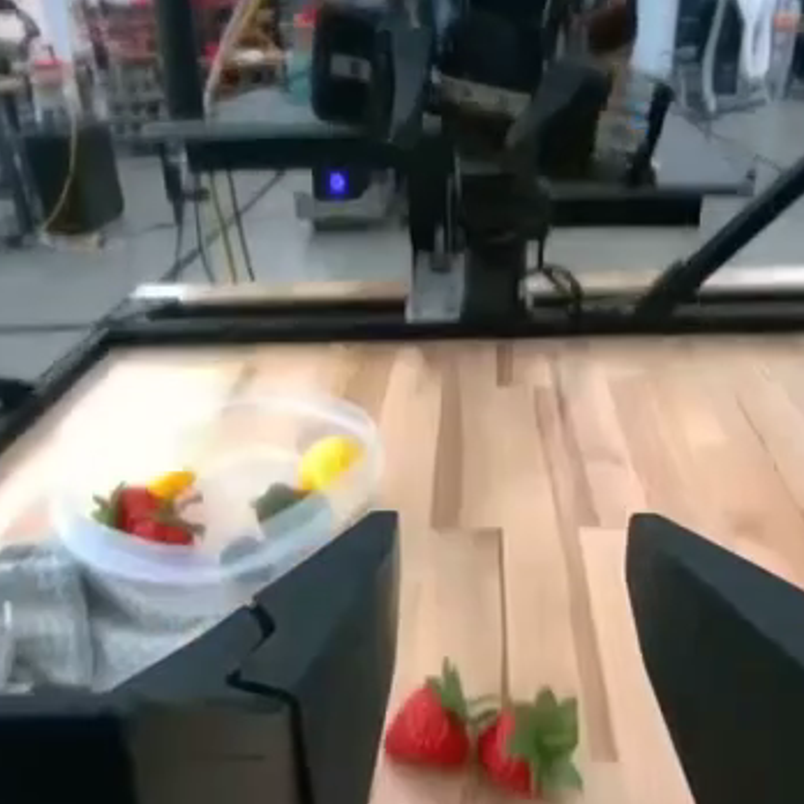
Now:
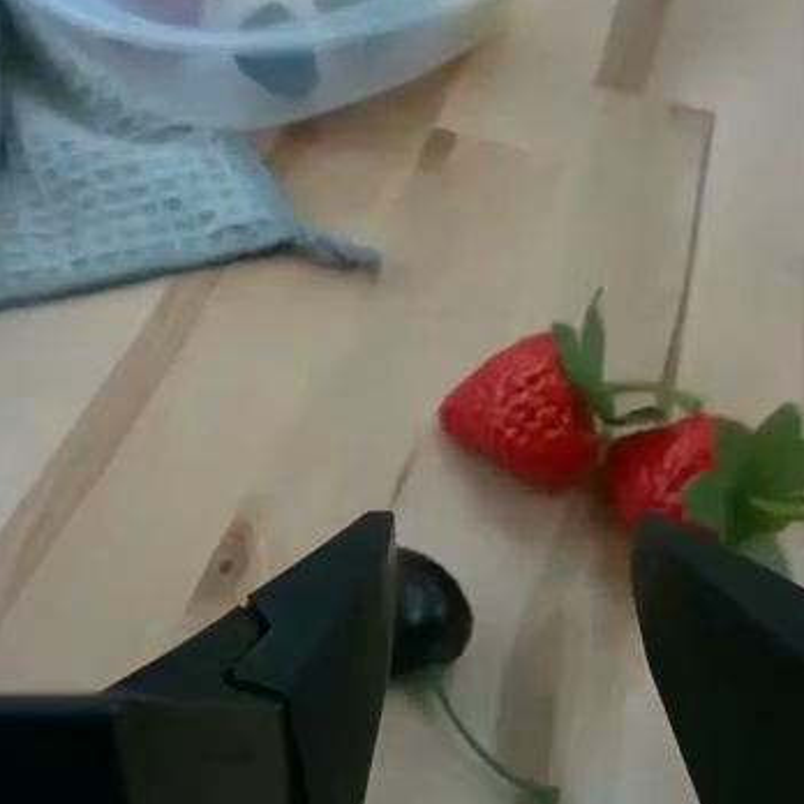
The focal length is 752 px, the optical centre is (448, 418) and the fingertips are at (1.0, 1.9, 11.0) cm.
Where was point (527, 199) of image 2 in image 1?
[404, 609]
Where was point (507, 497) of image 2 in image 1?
[430, 784]
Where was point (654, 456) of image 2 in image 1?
[495, 735]
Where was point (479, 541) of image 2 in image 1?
out of view
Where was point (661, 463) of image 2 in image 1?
[498, 738]
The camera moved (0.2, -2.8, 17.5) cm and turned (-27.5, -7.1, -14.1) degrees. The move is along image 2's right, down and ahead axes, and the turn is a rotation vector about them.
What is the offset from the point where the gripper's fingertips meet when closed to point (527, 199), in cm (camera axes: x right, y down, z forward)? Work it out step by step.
In image 1: (404, 609)
Lens distortion: small
Corrected for the turn = (404, 609) rotated by (27.5, 7.1, 14.1) degrees = (498, 239)
Parallax in y = 239 - 199 = 40 px
Pixels from centre = 239 - 418 = -179 px
Depth = (focal length * move down - pixels from centre * move ahead) / parallax = (752 * (-2.8) - (-179) * 17.5) / 40 = (-2105.6 - (-3132.5)) / 40 = 1026.9 / 40 = 25.7 cm
Right of the camera = (x - centre x) * depth / focal length = (527 - 448) * 25.7 / 752 = 2.7 cm
Down from the camera = (y - centre y) * depth / focal length = (199 - 418) * 25.7 / 752 = -7.5 cm
Offset = (right, down, depth) - fingertips = (2.7, -7.5, 25.7) - (1.0, 1.9, 11.0) = (1.7, -9.4, 14.7) cm
Would the fingertips close on that exact spot? no
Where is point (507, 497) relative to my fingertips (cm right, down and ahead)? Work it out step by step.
In image 1: (430, 784)
Lens distortion: small
Corrected for the turn = (430, 784) rotated by (27.5, 7.1, 14.1) degrees = (484, 398)
Parallax in y = 398 - 497 = -99 px
Pixels from centre = 398 - 418 = -20 px
Depth = (focal length * move down - pixels from centre * move ahead) / parallax = (752 * (-2.8) - (-20) * 17.5) / (-99) = (-2105.6 - (-350)) / (-99) = -1755.6 / (-99) = 17.7 cm
Right of the camera = (x - centre x) * depth / focal length = (507 - 448) * 17.7 / 752 = 1.4 cm
Down from the camera = (y - centre y) * depth / focal length = (497 - 418) * 17.7 / 752 = 1.9 cm
Offset = (right, down, depth) - fingertips = (1.4, 1.9, 17.7) - (1.0, 1.9, 11.0) = (0.4, 0.0, 6.7) cm
Would the fingertips close on that exact spot? no
